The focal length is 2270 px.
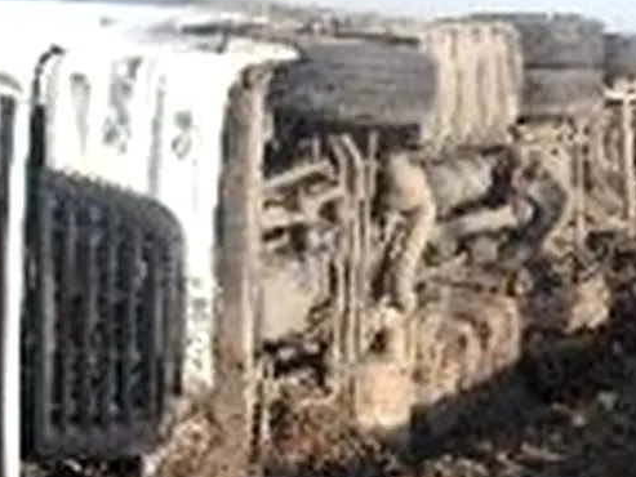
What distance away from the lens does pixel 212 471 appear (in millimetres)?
9045

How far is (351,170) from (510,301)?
12.4 ft

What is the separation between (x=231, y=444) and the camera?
9.09 m

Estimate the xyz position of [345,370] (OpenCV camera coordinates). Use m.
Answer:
(0.12, 0.60, 10.39)

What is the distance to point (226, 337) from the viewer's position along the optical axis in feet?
29.4

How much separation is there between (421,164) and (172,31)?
241 cm

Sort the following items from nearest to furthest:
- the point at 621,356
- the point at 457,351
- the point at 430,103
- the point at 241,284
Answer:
the point at 241,284 → the point at 430,103 → the point at 457,351 → the point at 621,356

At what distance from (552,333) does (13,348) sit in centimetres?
695

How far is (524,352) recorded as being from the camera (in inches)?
569

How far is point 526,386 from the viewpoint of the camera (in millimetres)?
14123

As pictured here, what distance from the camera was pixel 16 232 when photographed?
8702mm

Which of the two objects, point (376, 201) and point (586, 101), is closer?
point (376, 201)

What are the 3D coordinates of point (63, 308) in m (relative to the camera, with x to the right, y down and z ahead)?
(-0.97, 0.27, 8.77)

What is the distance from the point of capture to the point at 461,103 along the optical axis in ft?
41.9

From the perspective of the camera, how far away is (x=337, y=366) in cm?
1030

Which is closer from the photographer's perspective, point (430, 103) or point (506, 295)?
point (430, 103)

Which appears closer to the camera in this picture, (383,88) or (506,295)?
(383,88)

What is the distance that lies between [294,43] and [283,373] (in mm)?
1453

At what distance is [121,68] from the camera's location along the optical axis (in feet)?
29.0

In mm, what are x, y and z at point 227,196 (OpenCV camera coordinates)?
(-351, -164, 8935)

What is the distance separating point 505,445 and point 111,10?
2.80 meters

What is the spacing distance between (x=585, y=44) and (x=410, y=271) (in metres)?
5.78

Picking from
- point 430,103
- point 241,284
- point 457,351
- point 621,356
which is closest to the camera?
point 241,284
